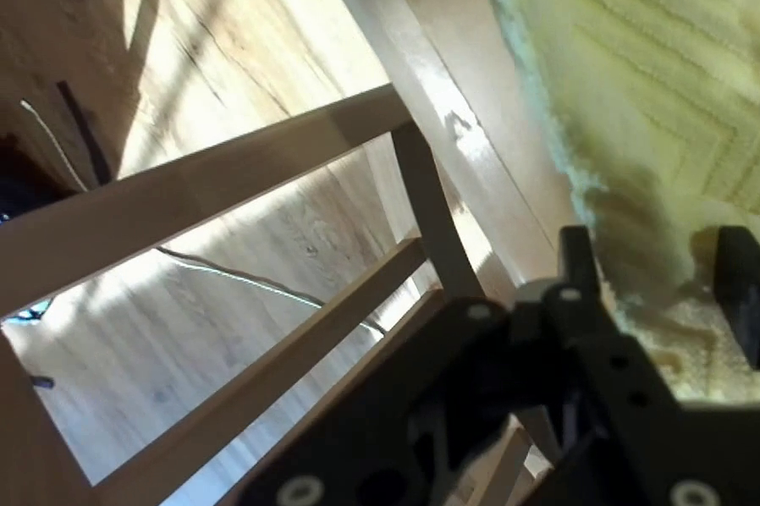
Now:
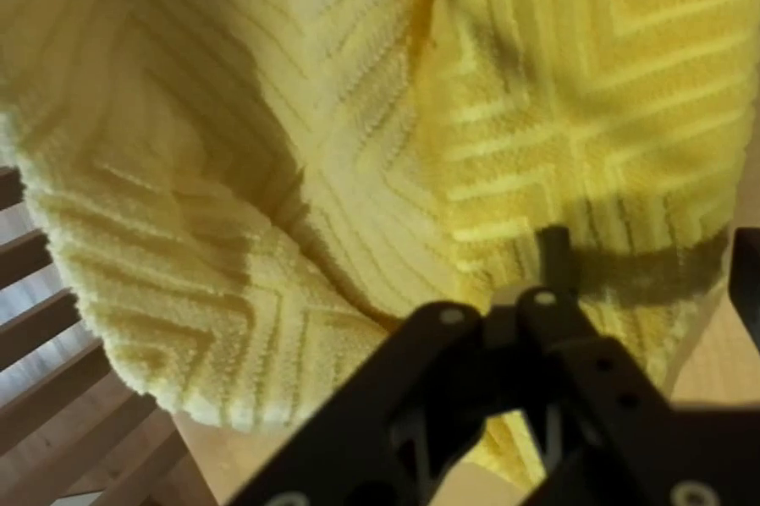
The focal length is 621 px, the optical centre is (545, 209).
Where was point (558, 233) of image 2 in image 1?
moved
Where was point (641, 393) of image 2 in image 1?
on the gripper
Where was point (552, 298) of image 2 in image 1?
on the gripper
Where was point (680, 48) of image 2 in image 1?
out of view
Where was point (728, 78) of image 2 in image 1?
out of view
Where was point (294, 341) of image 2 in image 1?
out of view
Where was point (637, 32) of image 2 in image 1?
out of view
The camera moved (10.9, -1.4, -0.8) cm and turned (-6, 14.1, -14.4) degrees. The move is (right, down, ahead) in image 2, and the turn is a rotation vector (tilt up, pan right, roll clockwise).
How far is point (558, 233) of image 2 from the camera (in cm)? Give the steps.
Match in image 1: it moved, so can't triangulate
Estimated depth ≈ 16.0 cm
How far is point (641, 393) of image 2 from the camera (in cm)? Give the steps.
Match in image 1: it moves with the camera, so can't triangulate
Estimated depth ≈ 9.1 cm
